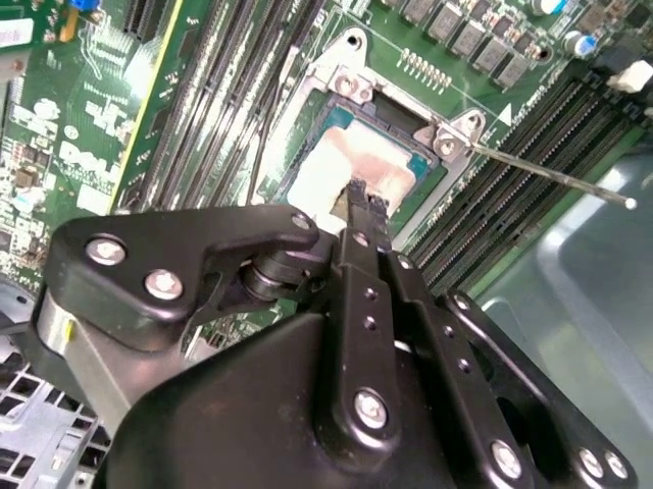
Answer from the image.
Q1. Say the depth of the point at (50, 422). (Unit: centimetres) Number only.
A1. 23.1

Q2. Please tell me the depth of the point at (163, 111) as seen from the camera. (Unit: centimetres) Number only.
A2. 14.6

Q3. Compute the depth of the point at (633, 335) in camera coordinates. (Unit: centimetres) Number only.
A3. 13.5

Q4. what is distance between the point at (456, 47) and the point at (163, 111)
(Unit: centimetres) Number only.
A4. 10.6

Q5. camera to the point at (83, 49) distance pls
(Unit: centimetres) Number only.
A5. 14.8

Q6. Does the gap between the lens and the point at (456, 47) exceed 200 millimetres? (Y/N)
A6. N

